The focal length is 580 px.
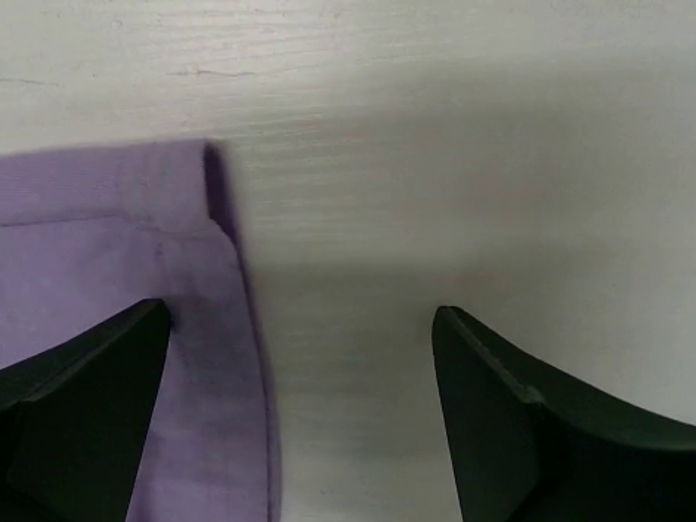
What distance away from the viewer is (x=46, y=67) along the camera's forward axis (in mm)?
135

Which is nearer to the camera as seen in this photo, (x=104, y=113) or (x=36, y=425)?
(x=36, y=425)

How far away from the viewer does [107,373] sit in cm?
11.0

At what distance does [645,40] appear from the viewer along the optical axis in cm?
12.6

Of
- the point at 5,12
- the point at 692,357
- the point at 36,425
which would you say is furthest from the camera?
the point at 692,357

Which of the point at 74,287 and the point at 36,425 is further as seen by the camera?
the point at 74,287

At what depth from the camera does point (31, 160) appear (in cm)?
14.3

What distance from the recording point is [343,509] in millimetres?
181

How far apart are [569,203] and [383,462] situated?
0.298ft

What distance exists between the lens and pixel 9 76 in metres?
0.136

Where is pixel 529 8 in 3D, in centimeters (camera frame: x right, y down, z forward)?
(3.9, -5.4, 12.5)

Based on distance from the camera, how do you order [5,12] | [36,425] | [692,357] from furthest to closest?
[692,357] → [5,12] → [36,425]

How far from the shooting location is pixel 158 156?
141 millimetres

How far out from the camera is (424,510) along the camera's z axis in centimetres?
17.9

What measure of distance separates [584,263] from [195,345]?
10.5 centimetres

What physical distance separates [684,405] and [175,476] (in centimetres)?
15.0

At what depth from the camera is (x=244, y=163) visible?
0.141 metres

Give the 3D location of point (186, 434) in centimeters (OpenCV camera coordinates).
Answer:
(-4.9, 5.2, 17.2)

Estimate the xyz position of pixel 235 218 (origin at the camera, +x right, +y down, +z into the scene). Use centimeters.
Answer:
(-2.9, -1.1, 14.6)

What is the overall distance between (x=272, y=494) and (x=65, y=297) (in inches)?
3.40

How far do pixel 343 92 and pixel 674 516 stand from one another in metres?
0.105

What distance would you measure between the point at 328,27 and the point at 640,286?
9.9 cm
